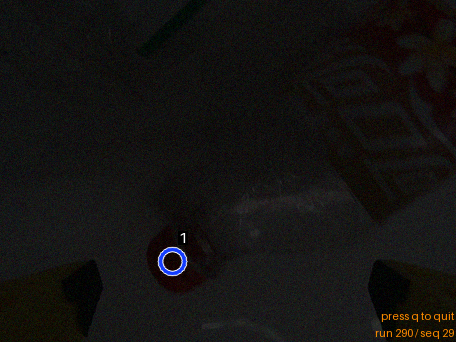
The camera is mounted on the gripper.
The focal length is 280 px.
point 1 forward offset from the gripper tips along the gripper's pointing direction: 1.9 cm.
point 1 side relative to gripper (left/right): Left.
